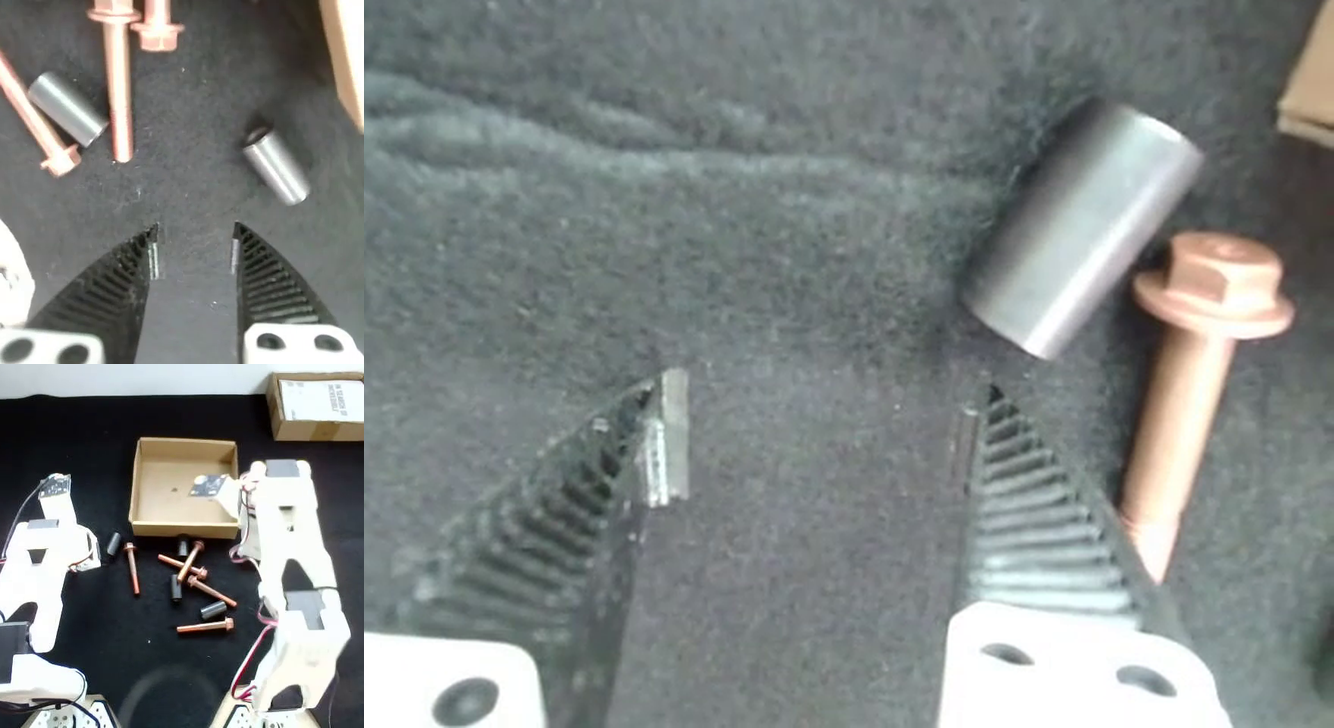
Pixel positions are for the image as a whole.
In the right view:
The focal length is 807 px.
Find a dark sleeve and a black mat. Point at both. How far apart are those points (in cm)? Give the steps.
Dark sleeve: pixel (1080, 252), depth ~ 11.9 cm
Black mat: pixel (553, 141), depth ~ 12.7 cm
Offset across the image ~ 8.1 cm
Depth offset = 12.7 - 11.9 = 0.8 cm
Straight-line distance = sqrt(offset across the image**2 + depth offset**2) = sqrt(8.1**2 + 0.8**2) = 8.1 cm
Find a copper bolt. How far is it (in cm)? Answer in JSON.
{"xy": [1192, 356], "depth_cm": 13.1}
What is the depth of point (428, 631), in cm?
8.0
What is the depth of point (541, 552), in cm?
9.3
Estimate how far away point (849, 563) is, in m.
0.15
